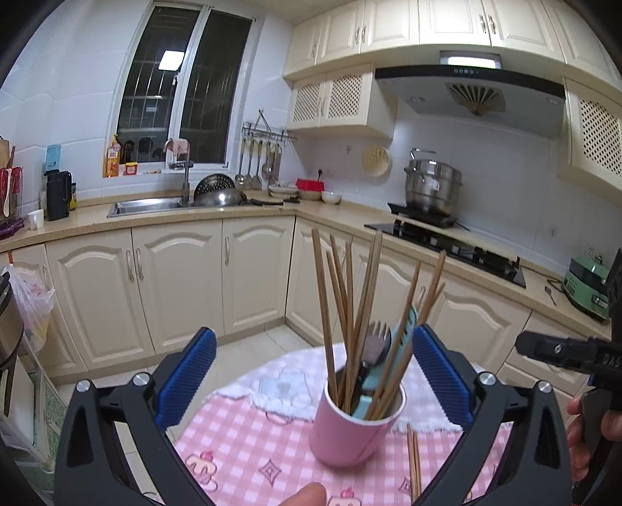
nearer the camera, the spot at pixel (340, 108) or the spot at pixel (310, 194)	the spot at pixel (340, 108)
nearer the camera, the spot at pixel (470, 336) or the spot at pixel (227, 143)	the spot at pixel (470, 336)
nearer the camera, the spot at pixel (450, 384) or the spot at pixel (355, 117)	the spot at pixel (450, 384)
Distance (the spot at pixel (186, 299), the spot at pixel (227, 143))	112 cm
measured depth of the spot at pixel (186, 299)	101 cm
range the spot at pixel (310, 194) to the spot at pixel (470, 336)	142 cm
